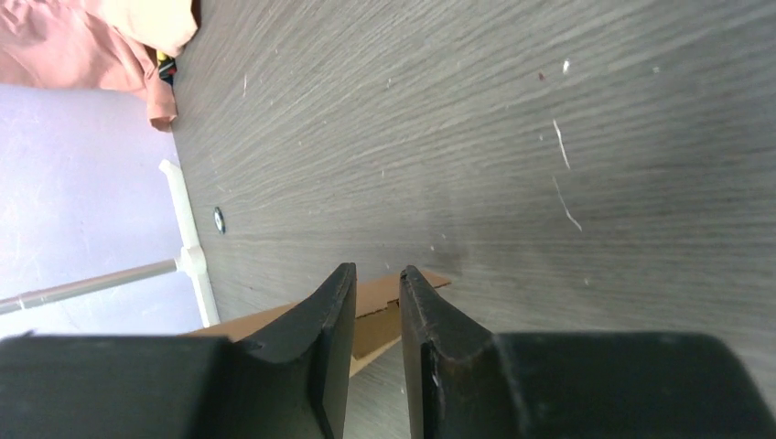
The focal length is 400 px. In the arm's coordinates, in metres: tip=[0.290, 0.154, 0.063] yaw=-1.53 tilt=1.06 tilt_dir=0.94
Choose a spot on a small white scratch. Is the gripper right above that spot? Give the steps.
Small white scratch: pixel (554, 176)
Spot straight below the gripper: (470, 244)
Offset right in the image: about 0.038 m
Offset up in the image: about 0.037 m
Image right, in the arm's axes = (cos(yaw), sin(yaw)) = (cos(-1.53), sin(-1.53)) = (0.041, -0.999)
Image up, in the arm's axes = (-sin(yaw), cos(yaw)) = (0.999, 0.041)
Move = offset right * image right + offset up * image up = 0.038 * (0.041, -0.999) + 0.037 * (0.999, 0.041) = (0.039, -0.036) m
Goal = tip + move = (0.290, 0.154) + (0.039, -0.036) = (0.329, 0.118) m
Length of the move = sqrt(0.039^2 + (-0.036)^2) = 0.053 m
Lined up (within 0.02 m)? 0.053 >= 0.02, so no
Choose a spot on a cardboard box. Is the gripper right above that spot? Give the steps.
Cardboard box: pixel (378, 315)
Spot straight below the gripper: (470, 244)
Offset right in the image: about -0.004 m
Offset up in the image: about -0.022 m
Image right, in the arm's axes = (cos(yaw), sin(yaw)) = (cos(-1.53), sin(-1.53)) = (0.041, -0.999)
Image up, in the arm's axes = (-sin(yaw), cos(yaw)) = (0.999, 0.041)
Move = offset right * image right + offset up * image up = -0.004 * (0.041, -0.999) + (-0.022) * (0.999, 0.041) = (-0.022, 0.003) m
Goal = tip + move = (0.290, 0.154) + (-0.022, 0.003) = (0.268, 0.157) m
Length of the move = sqrt((-0.022)^2 + 0.003^2) = 0.022 m
Lined up (within 0.02 m)? 0.022 >= 0.02, so no
